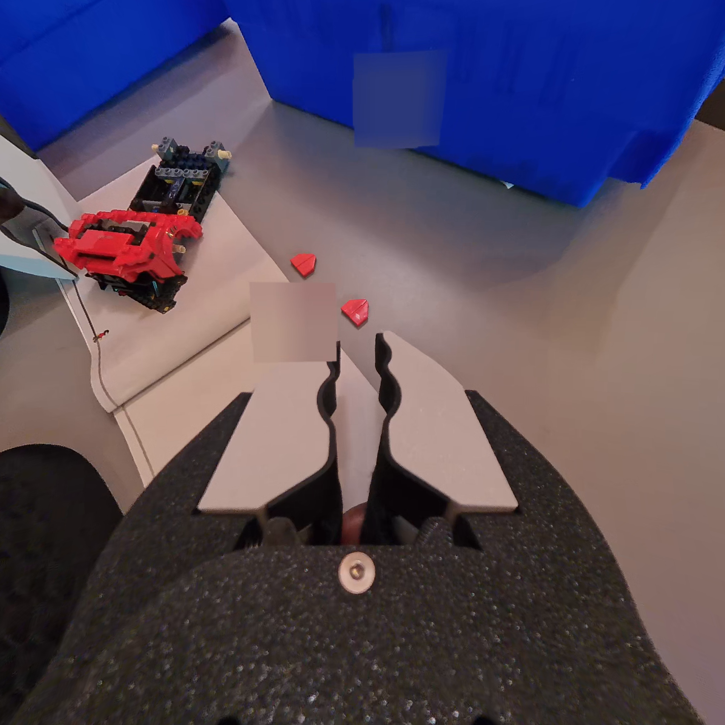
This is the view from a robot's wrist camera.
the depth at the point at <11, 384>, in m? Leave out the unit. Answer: 0.193
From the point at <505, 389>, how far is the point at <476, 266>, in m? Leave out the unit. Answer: 0.078
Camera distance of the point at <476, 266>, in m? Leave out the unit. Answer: 0.185
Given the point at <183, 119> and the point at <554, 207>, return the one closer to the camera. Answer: point at <554, 207>
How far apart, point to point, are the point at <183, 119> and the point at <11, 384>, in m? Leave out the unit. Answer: 0.249
